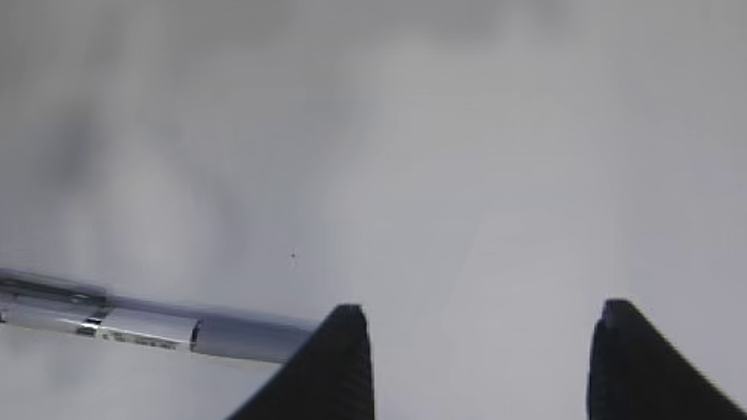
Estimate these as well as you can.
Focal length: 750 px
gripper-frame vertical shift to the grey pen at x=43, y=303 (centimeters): 8.2 down
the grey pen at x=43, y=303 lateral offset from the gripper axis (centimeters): 15.2 left
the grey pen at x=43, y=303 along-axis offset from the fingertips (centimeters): 12.8
